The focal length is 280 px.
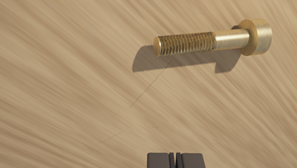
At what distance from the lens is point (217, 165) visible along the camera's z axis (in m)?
0.33

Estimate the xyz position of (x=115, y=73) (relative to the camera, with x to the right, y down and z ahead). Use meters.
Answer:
(-0.027, -0.008, 0.229)

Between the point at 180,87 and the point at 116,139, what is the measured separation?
78 mm

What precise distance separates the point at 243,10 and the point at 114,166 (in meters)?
0.19

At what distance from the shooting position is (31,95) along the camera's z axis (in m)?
0.21

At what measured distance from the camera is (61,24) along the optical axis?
0.20 metres

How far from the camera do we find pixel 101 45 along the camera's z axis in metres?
0.21

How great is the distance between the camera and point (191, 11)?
0.730ft

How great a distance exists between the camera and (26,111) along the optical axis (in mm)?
221

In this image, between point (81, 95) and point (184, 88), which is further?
point (184, 88)

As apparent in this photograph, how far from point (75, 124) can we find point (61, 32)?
0.275 ft

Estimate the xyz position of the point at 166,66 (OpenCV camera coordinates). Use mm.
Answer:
(16, -15, 241)

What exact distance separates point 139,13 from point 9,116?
0.13m

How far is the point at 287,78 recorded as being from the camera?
29.3 centimetres

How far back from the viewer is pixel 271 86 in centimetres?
29.1
